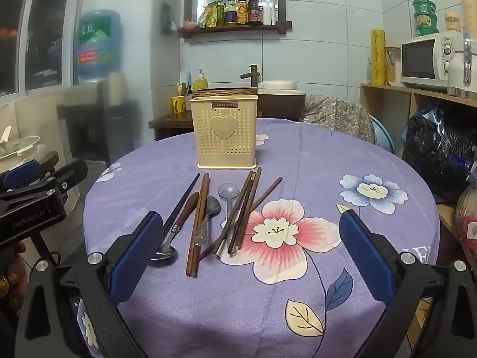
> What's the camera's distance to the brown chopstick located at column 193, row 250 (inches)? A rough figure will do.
About 9 in
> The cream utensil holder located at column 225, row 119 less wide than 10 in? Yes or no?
Yes
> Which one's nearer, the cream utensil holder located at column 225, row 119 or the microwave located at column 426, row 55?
The cream utensil holder
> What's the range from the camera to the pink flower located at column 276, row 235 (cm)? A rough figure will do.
About 28 cm
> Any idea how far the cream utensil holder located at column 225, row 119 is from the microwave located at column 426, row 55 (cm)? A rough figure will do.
About 97 cm
